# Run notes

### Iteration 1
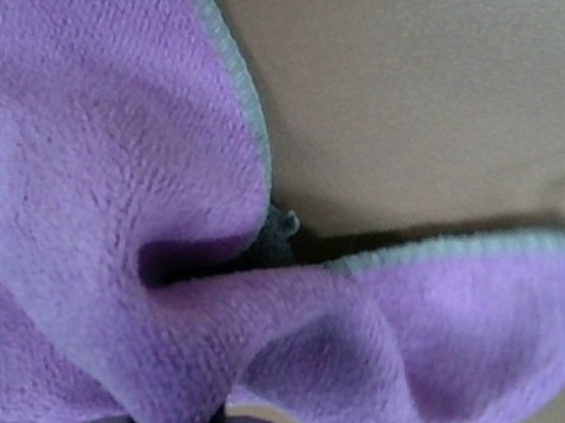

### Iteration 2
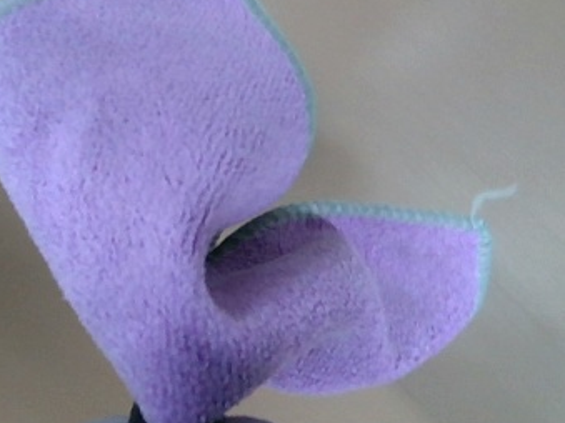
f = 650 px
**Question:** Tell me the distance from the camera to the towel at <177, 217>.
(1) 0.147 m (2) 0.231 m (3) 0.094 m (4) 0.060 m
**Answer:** 1

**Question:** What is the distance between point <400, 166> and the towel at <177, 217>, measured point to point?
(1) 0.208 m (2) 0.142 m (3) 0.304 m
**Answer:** 3

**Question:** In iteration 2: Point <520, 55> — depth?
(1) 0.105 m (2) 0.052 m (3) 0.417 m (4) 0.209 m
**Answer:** 3

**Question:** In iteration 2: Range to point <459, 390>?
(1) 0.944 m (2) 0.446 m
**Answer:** 2

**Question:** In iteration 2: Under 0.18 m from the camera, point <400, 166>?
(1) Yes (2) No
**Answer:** 2

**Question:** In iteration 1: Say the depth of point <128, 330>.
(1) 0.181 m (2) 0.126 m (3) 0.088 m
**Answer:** 2

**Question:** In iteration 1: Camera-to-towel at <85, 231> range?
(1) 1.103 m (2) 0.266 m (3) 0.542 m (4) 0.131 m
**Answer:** 4

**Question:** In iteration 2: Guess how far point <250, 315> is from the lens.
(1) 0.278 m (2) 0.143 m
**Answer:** 2

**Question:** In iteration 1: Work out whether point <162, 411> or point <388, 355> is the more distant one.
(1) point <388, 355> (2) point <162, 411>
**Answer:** 1

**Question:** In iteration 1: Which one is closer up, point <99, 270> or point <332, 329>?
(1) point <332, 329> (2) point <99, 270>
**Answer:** 2

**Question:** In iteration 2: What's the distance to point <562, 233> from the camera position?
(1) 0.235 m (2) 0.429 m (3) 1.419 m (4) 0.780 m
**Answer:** 2

